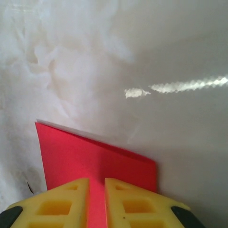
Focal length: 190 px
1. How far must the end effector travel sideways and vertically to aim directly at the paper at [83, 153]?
Left by 0.8cm, then up by 1.0cm.
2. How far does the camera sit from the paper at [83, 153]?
About 10.1cm.
